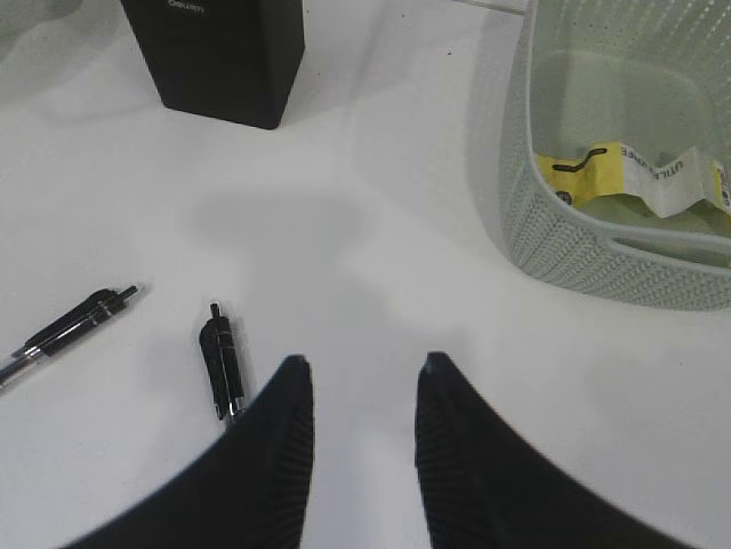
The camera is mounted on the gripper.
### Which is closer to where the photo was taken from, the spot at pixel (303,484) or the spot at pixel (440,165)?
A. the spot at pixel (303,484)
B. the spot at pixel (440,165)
A. the spot at pixel (303,484)

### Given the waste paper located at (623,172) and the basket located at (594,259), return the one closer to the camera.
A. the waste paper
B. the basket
B. the basket

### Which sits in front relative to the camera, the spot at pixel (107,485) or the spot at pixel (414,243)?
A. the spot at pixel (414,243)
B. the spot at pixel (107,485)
B. the spot at pixel (107,485)

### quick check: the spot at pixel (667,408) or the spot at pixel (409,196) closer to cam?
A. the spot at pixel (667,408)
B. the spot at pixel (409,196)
A. the spot at pixel (667,408)

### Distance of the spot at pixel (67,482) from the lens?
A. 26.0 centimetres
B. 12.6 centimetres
A. 26.0 centimetres

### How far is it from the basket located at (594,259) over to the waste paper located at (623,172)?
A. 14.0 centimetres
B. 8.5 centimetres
B. 8.5 centimetres

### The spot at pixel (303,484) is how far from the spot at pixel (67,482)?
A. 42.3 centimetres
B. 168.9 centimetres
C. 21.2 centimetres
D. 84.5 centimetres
C. 21.2 centimetres

